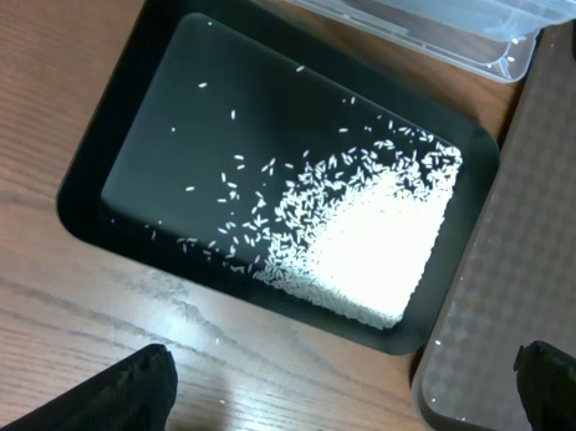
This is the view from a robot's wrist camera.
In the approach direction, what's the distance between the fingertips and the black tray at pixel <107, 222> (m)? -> 0.191 m
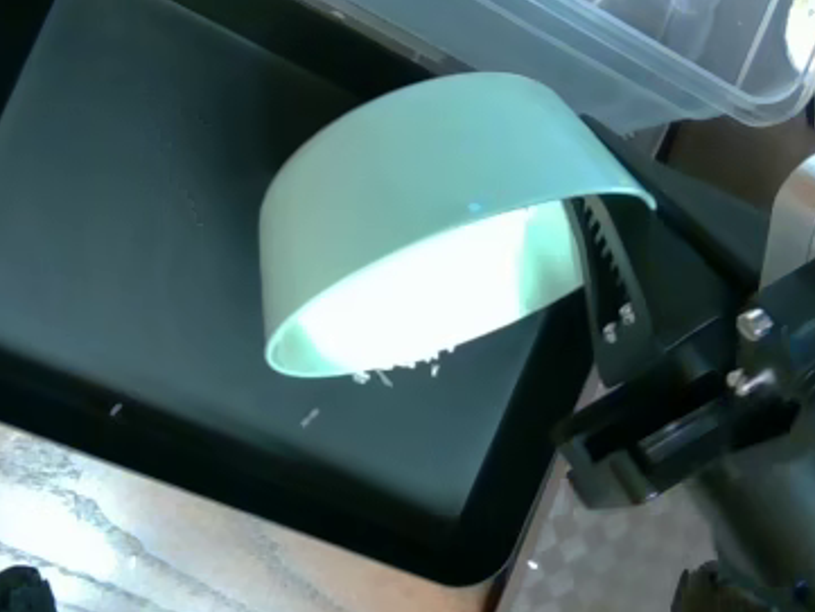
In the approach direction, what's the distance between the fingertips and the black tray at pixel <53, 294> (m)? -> 0.208 m
